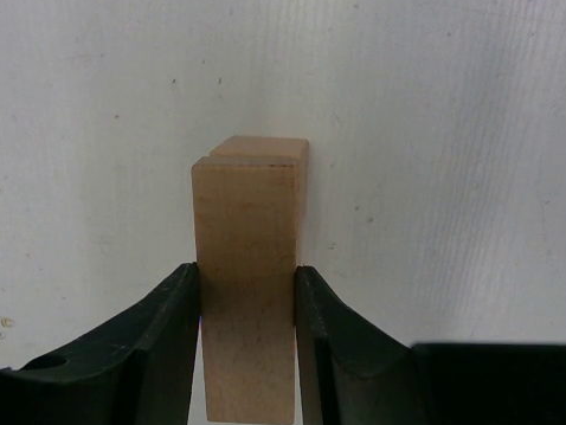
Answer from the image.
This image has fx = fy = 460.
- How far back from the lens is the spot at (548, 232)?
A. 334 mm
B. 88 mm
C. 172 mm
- C
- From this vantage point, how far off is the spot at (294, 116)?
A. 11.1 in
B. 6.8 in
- B
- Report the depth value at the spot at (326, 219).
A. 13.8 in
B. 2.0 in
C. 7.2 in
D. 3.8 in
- C
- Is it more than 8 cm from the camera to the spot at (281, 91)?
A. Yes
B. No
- A
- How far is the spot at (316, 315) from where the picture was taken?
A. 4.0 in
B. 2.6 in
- A
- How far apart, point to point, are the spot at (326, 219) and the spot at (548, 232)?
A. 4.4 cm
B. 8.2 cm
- B
